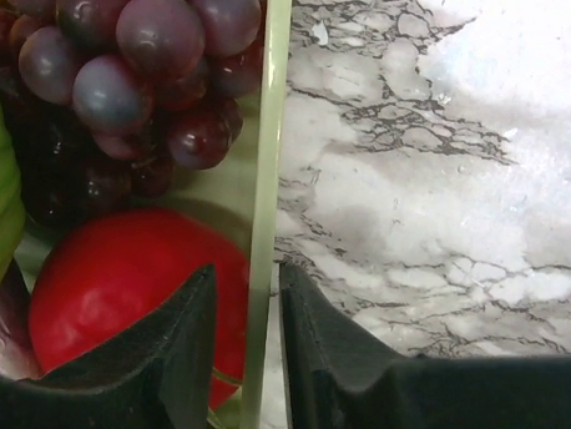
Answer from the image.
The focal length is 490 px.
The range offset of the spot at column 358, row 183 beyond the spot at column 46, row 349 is 2.1 inches.
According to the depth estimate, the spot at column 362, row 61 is 7.7 inches from the camera.
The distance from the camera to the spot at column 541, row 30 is 7.4 inches.
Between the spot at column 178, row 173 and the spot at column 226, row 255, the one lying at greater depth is the spot at column 178, row 173.
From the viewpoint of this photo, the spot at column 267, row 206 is 4.9 inches away.
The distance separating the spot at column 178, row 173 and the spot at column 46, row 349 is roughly 3.4 inches.
